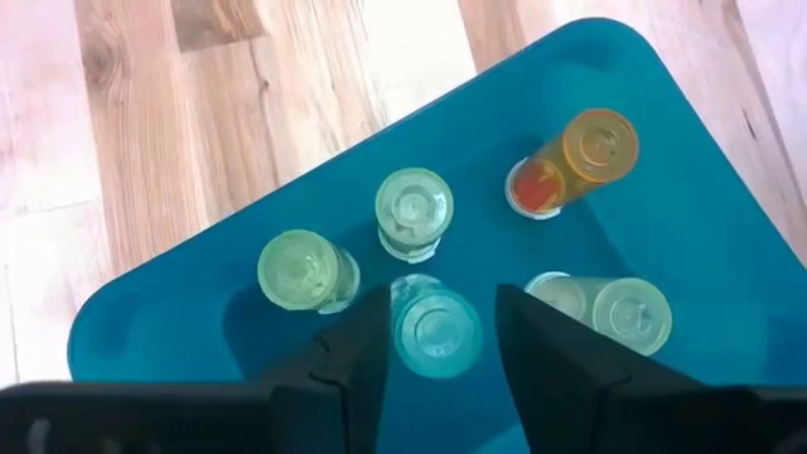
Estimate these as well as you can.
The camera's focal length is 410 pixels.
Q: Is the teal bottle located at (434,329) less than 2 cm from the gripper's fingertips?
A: Yep.
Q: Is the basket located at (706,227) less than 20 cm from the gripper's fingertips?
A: Yep.
